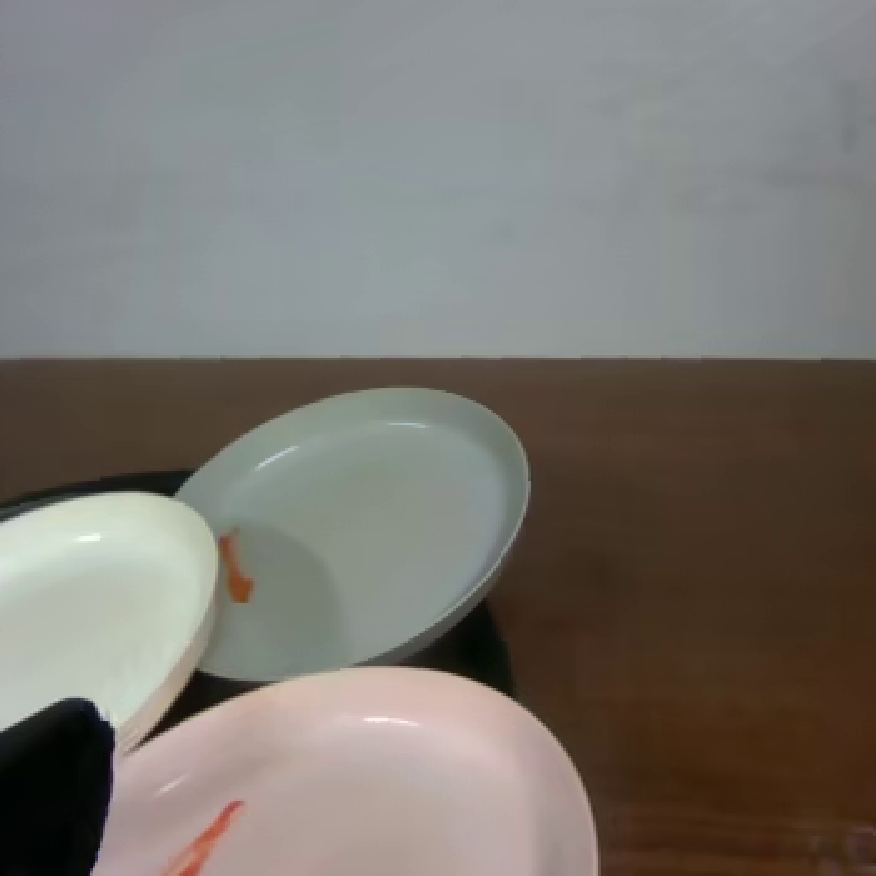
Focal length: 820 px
tool tip to the smeared plate near 369,784 = 20.3 cm
